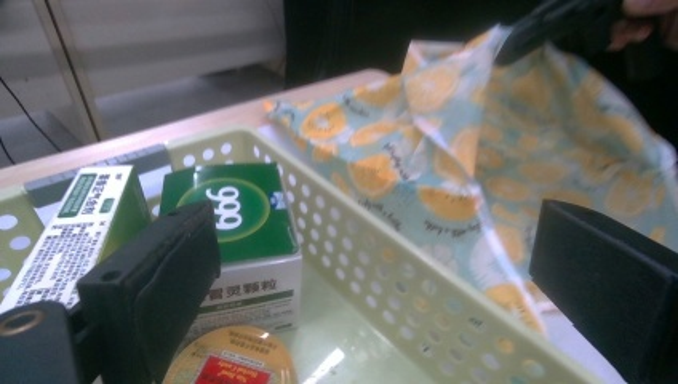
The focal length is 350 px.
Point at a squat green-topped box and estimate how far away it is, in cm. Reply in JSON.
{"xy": [253, 298], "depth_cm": 19.8}
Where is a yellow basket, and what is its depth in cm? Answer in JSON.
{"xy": [398, 325], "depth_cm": 22.4}
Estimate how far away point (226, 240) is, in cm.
18.8
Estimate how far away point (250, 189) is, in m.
0.222
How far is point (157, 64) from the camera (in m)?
1.395
